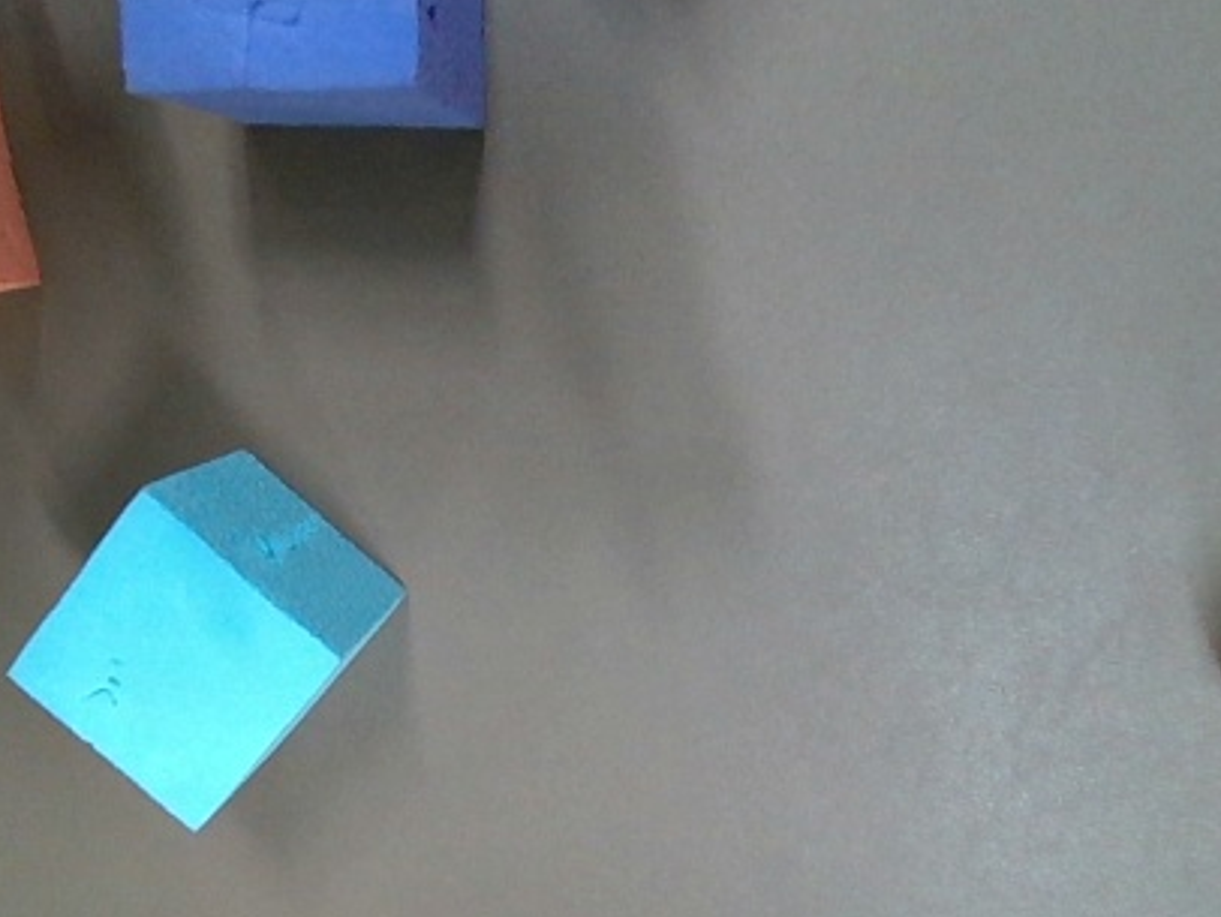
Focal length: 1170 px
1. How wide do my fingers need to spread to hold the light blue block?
Maybe 79 mm.
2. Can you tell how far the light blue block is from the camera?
260 mm from the camera.
